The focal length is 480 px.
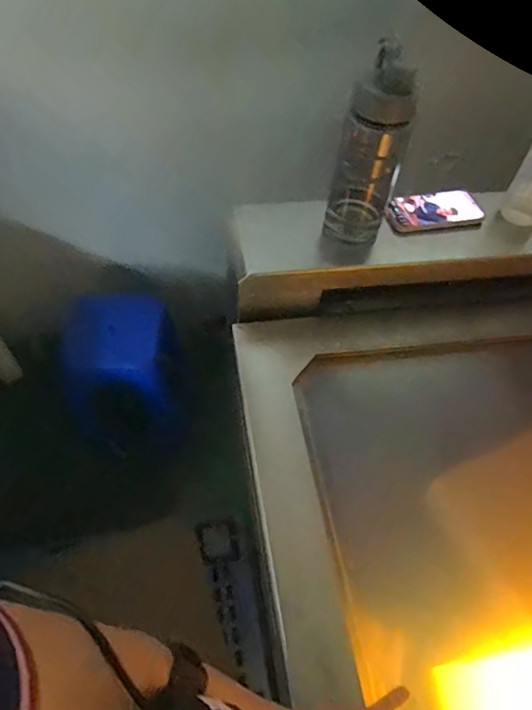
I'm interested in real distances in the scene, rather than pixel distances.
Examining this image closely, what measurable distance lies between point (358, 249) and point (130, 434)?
3.877 feet

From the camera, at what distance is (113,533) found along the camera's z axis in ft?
5.03

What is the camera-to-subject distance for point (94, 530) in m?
1.56

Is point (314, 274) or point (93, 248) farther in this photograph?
point (93, 248)

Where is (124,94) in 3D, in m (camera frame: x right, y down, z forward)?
(-0.454, -0.836, 1.532)

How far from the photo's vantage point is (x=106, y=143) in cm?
160.4

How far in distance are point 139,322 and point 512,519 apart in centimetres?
143.3

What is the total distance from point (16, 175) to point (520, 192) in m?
1.41

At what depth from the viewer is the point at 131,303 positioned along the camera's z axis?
71.60 inches

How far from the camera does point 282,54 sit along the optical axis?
1543 millimetres

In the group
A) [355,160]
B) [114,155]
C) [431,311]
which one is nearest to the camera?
[355,160]

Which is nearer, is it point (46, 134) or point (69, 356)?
point (46, 134)

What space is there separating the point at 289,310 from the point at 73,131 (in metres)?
1.19

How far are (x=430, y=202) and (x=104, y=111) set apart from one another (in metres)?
1.20

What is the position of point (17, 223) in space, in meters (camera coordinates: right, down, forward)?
(-0.785, -0.414, 1.504)

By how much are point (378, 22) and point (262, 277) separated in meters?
1.11

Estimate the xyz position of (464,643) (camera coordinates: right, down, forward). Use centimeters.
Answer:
(30.7, 44.5, 73.6)

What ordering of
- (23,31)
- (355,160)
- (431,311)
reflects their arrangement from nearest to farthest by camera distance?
(355,160) → (431,311) → (23,31)

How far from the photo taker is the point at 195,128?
1696 mm

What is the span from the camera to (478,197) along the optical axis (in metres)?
0.85

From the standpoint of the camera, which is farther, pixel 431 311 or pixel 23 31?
pixel 23 31

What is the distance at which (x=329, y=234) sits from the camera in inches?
31.57

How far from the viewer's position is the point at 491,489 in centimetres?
83.1
